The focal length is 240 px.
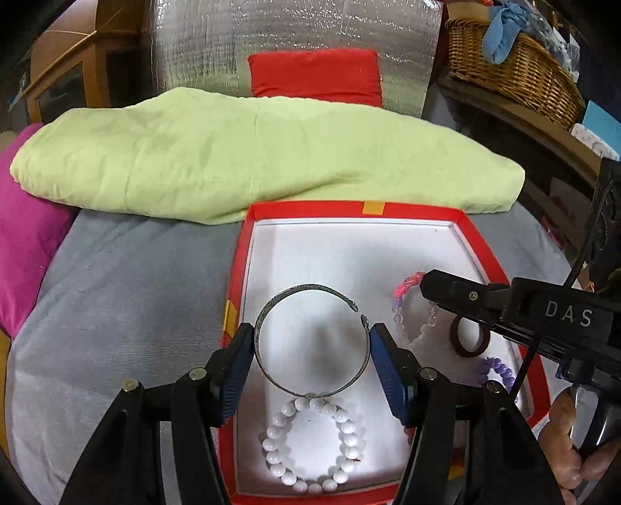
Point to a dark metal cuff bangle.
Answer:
(306,287)

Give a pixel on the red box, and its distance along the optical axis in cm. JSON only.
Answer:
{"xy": [310, 207], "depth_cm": 25.0}

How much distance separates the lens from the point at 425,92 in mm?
608

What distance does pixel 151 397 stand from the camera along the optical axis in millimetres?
64

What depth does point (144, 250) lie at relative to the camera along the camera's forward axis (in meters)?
0.23

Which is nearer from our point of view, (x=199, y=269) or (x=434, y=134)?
(x=199, y=269)

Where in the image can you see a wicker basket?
(511, 73)

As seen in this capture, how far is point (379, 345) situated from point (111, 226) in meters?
0.34

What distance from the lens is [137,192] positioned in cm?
20.2

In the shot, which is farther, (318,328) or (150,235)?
(150,235)

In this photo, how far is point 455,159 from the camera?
0.957 ft

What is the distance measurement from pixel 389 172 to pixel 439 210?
82 millimetres

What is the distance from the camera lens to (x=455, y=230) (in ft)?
0.88

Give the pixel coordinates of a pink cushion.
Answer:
(23, 241)

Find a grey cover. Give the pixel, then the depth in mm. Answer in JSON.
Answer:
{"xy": [127, 295], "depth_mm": 187}

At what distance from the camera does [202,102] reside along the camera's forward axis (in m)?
0.34

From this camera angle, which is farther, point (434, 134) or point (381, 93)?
point (381, 93)

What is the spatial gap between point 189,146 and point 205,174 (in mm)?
47

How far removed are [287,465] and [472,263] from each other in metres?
0.27

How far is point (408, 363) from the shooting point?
0.08 m

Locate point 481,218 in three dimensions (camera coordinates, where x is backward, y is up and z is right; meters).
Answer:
(-0.320, 0.081, 0.290)

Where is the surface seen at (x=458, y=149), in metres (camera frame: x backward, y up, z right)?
(-0.299, 0.191, 0.242)

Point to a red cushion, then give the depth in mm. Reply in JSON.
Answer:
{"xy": [314, 75], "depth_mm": 534}
